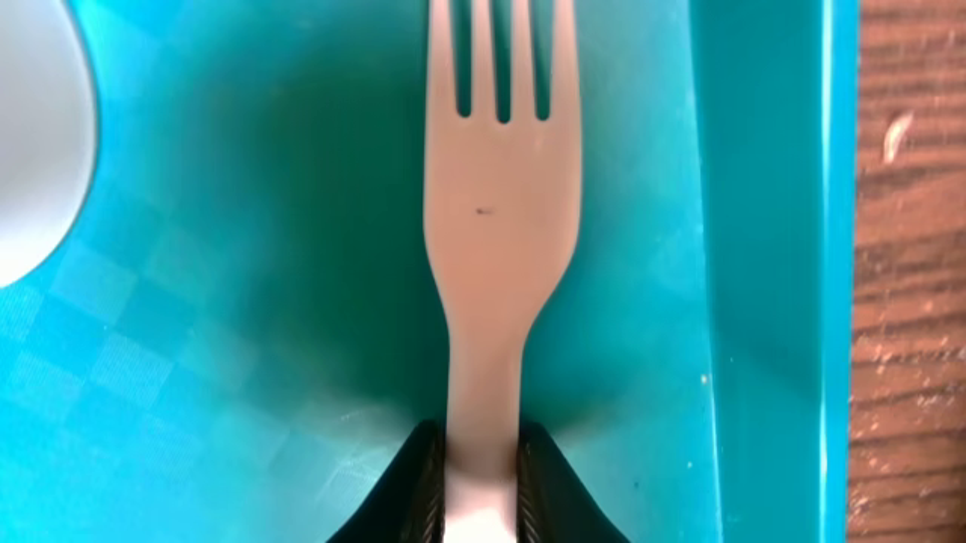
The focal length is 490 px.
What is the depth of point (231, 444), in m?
0.097
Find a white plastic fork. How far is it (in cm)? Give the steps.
Position in the image: (501, 205)
Edges: (433, 270), (563, 270)
Size in the image = 563 - 433 = 130 px
True size ≈ 2.2 cm
Depth = focal length × true size / size in the image = 490 × 2.2 / 130 = 8.3 cm
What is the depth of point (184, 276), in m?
0.088
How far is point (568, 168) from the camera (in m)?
0.081
